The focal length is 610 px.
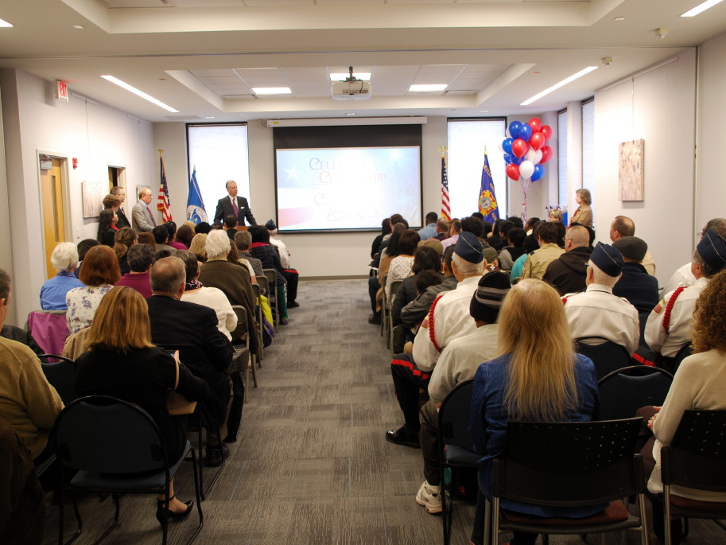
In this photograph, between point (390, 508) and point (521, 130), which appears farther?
point (521, 130)

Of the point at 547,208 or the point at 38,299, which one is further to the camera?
the point at 547,208

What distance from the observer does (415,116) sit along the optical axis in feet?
39.1

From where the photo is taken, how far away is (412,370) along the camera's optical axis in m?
3.63

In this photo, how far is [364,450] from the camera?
387cm

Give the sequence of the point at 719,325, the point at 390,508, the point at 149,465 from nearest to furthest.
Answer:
the point at 719,325 → the point at 149,465 → the point at 390,508

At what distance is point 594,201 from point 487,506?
28.7 ft

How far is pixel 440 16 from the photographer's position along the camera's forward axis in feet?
18.8

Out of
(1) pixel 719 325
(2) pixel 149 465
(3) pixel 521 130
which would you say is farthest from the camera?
(3) pixel 521 130

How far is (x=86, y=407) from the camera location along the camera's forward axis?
2.40 m

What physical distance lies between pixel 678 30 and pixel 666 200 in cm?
221

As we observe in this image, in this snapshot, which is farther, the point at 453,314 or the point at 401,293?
the point at 401,293

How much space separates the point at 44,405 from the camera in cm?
239

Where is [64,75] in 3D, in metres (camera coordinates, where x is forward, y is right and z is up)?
(7.43, -3.60, 2.38)

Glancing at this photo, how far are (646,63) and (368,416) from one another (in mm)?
5953

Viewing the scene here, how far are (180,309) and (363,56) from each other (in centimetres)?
464

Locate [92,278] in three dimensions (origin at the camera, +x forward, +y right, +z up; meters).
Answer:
(3.57, -1.57, -0.04)

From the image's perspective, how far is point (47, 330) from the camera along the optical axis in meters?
3.88

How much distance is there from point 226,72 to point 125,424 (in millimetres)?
6842

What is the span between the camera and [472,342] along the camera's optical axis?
8.32ft

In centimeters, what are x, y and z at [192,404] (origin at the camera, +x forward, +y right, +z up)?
(289, -80, -62)

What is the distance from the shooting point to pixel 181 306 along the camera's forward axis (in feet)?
10.4

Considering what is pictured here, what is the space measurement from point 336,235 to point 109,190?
4.33 m
